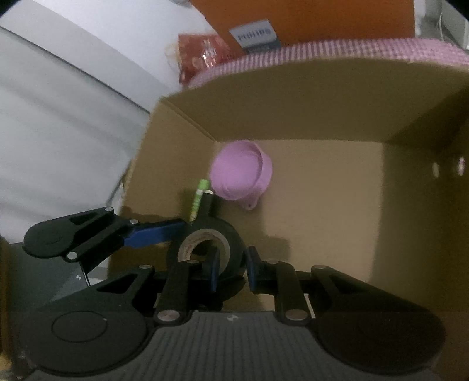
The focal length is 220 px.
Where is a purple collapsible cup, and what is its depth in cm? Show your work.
Pixel: (237, 175)
Edge pixels: (225, 199), (257, 145)
Span in pixels = sqrt((257 - 225)^2 + (199 - 145)^2) = 63 px
Actual span: about 6.8 cm
Depth = focal length * actual span / span in pixels = 220 * 6.8 / 63 = 23.7 cm
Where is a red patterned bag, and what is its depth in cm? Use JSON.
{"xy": [202, 52], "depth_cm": 72.8}
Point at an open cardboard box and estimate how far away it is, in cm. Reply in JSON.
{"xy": [293, 102], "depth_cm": 17.0}
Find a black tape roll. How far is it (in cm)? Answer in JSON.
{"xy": [231, 234], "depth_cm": 14.8}
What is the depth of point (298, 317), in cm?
5.5
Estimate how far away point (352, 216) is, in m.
0.181
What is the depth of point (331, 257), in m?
0.182
